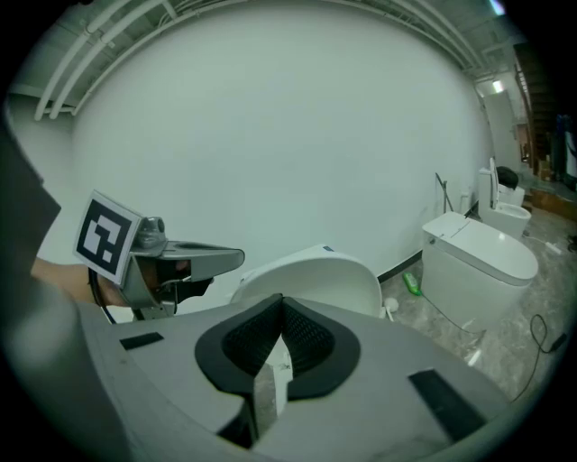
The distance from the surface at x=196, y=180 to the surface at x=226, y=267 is 25.2 inches.
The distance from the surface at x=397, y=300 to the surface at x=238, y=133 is 54.7 inches.
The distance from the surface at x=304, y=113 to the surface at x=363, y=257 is 36.2 inches.
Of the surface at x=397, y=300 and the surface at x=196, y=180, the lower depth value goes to the surface at x=196, y=180.
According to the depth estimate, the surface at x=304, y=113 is 22.3 inches from the camera.
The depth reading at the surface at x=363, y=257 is 32.4 inches.
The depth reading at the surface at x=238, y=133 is 22.0 inches.
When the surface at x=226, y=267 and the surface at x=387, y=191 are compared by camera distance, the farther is the surface at x=387, y=191.
